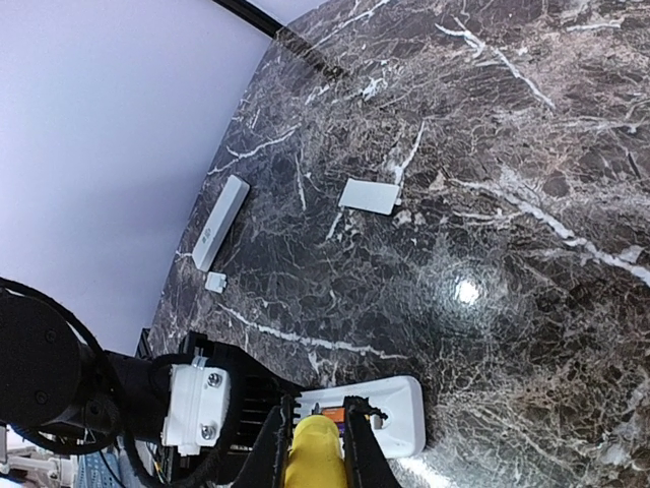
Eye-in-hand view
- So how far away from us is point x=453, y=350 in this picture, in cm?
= 18.4
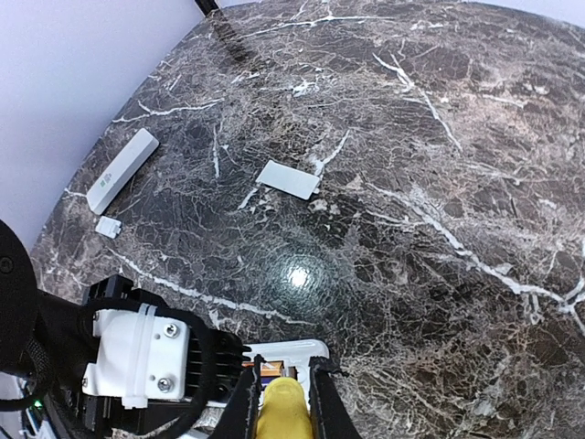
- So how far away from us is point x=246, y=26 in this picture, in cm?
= 48.2
